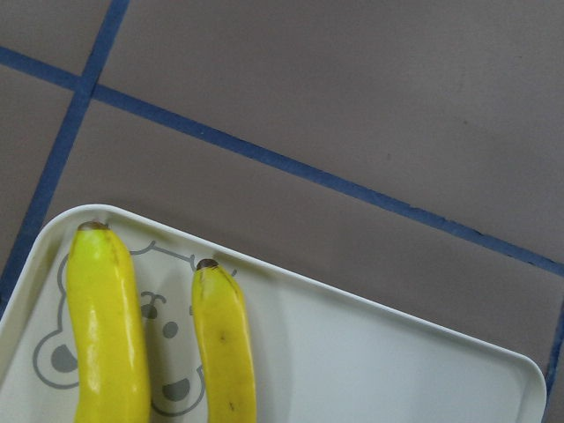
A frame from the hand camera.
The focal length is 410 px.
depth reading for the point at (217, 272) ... 24 cm.
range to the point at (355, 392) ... 29 cm.
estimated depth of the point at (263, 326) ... 27 cm.
